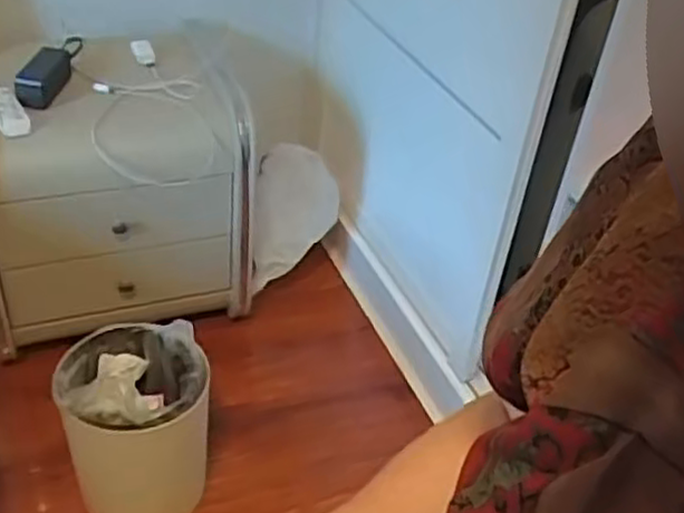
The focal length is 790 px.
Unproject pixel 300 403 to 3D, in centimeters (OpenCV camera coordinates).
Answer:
(-7.4, 26.1, 140.0)

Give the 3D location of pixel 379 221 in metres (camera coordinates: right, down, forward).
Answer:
(0.088, -0.082, 1.844)

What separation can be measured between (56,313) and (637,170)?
130.7 centimetres

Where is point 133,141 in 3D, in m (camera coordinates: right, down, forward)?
(-0.348, -0.193, 1.303)

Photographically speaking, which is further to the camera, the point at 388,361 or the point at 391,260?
the point at 391,260

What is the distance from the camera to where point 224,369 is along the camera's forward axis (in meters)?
1.48

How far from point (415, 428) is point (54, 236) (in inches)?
28.11

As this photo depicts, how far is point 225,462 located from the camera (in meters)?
1.28

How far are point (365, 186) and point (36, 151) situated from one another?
0.78 m

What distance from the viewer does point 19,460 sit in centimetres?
144.0

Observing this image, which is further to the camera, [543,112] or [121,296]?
[121,296]

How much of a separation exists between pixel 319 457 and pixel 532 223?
0.51 meters

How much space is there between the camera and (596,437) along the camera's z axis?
271 mm

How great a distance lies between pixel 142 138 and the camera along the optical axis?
1311 mm

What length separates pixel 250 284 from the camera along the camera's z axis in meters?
1.59

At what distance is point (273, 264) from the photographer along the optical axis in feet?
5.30

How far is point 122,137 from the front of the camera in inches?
51.04

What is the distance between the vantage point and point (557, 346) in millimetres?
299

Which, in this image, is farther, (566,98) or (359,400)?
(359,400)

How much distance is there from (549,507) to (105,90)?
1294 mm

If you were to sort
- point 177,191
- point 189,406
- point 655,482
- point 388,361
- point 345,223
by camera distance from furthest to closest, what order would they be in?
point 345,223 > point 388,361 > point 177,191 > point 189,406 > point 655,482

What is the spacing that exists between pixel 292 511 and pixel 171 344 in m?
0.33

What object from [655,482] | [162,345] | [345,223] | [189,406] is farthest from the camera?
[345,223]
